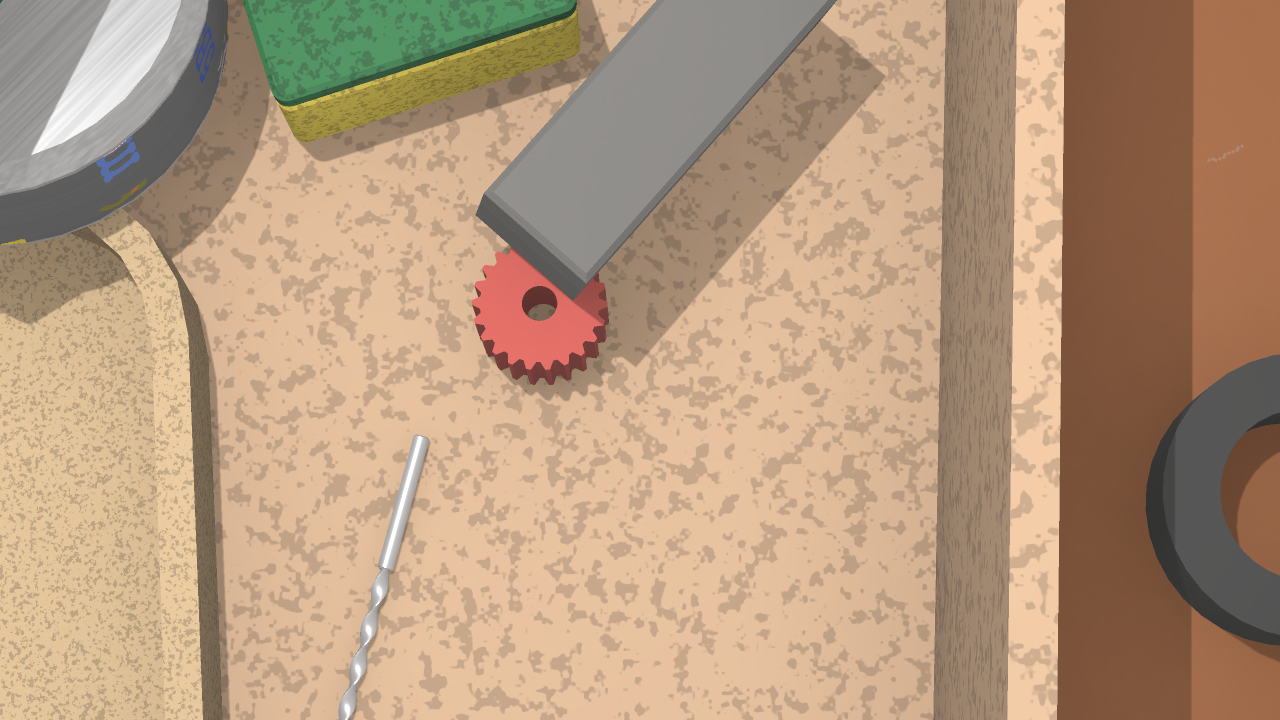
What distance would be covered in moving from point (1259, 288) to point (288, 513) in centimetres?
19.2

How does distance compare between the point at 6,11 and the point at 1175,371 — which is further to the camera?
the point at 1175,371

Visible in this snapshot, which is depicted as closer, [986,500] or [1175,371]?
[986,500]

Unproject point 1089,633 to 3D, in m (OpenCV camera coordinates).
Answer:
(0.085, 0.052, 0.550)

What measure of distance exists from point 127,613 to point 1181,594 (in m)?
0.199

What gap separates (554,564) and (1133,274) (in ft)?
0.411

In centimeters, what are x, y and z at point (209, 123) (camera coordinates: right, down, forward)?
(-8.4, -4.6, 56.4)

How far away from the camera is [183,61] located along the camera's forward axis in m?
0.511

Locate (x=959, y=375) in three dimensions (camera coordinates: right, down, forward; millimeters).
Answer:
(57, 3, 517)

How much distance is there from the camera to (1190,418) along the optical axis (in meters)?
0.538

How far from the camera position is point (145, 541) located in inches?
21.57

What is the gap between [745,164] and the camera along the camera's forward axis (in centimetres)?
56.2

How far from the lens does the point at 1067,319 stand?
1.838 ft

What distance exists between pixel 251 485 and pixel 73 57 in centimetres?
9.3

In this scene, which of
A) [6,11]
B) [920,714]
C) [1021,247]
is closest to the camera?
[1021,247]

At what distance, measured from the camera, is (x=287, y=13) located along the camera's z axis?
533 millimetres

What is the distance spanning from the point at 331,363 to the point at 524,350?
0.138 ft

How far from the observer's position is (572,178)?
51.2 centimetres

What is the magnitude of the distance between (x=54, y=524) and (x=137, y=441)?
0.072 feet

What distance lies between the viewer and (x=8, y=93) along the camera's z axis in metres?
0.505

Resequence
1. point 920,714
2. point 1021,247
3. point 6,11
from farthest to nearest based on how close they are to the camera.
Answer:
point 920,714, point 6,11, point 1021,247

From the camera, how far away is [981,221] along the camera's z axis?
48.8cm
